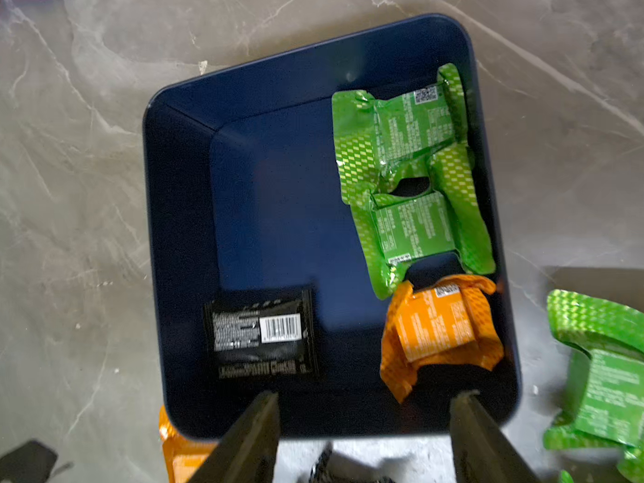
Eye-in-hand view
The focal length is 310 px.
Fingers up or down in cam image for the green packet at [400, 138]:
up
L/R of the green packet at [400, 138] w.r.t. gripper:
right
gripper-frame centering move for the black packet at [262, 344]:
left 6.2 centimetres and down 6.3 centimetres
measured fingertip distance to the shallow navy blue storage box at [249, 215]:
16.4 centimetres
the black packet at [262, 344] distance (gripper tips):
12.3 centimetres
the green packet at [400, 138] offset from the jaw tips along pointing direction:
13.2 centimetres
